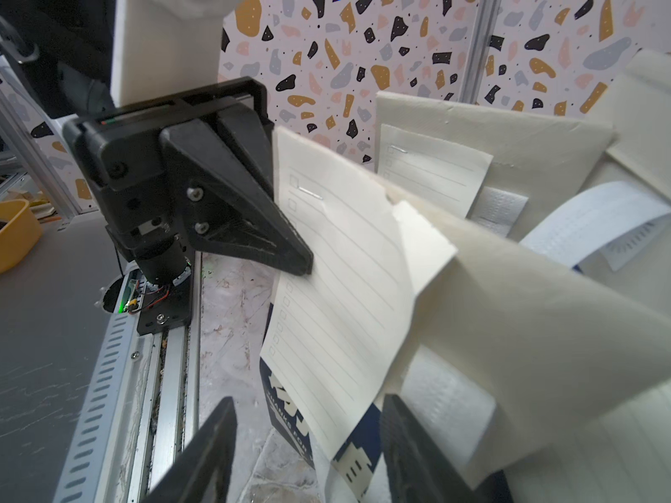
Q1. I'd like to know the distance between pixel (x=415, y=75) and the lined white takeout receipt at (x=342, y=305). Answer in metres. No need to be exact.
A1. Roughly 0.77 metres

Q2. Please report how much more distance separates the camera from pixel (x=534, y=30) than from the lined white takeout receipt at (x=342, y=305). Answer in metres. No need to be exact.
A2. Roughly 0.49 metres

Q3. Which sits closer to the camera, pixel (x=415, y=75) or pixel (x=30, y=287), in this frame?
A3. Pixel (x=30, y=287)

